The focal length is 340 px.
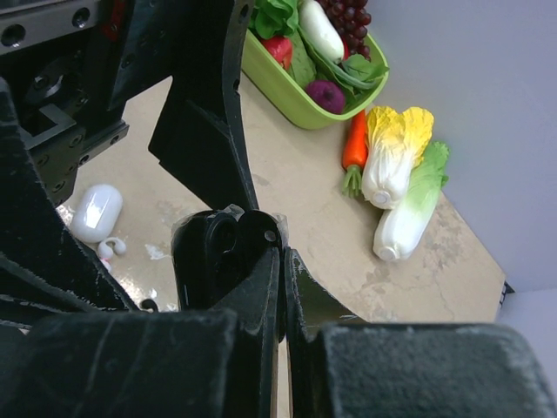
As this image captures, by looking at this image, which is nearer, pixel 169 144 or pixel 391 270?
pixel 169 144

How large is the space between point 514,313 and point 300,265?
0.840 metres

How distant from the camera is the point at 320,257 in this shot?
1.726ft

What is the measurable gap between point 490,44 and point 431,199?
26.9 centimetres

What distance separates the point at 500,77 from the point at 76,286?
0.688m

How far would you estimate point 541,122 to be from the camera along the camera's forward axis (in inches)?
22.75

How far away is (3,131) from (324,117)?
1.611ft

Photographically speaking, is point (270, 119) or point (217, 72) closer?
point (217, 72)

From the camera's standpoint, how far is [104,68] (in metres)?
0.113

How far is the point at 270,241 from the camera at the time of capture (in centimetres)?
14.3

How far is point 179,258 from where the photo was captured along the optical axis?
140 millimetres

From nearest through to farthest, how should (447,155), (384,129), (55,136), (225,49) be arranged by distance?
1. (55,136)
2. (225,49)
3. (384,129)
4. (447,155)

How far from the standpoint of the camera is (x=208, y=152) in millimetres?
167

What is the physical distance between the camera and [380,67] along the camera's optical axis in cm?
63.8

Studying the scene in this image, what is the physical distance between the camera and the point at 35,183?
0.081m

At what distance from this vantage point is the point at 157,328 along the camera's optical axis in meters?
0.033

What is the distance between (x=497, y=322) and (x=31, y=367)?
0.900 m

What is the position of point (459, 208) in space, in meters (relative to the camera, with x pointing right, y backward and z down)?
(0.392, -0.765, -0.013)

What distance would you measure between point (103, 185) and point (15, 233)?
326mm

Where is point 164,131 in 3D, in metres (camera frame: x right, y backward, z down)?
(-0.061, -0.173, -0.042)

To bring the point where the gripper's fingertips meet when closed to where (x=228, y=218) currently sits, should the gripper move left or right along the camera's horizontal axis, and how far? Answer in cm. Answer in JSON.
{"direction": "left", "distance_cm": 2.2}

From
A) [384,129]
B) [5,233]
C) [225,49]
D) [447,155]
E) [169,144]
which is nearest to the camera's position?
[5,233]

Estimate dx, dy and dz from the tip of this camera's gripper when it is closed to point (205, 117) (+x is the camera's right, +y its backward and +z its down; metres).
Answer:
(-0.035, -0.005, -0.062)

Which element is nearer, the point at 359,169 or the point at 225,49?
the point at 225,49

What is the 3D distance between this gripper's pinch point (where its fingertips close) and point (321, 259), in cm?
38.3

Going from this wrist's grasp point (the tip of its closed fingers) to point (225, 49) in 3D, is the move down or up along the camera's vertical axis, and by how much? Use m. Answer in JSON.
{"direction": "up", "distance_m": 0.083}

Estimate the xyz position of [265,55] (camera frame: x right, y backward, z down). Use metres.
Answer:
(-0.029, -0.492, -0.230)
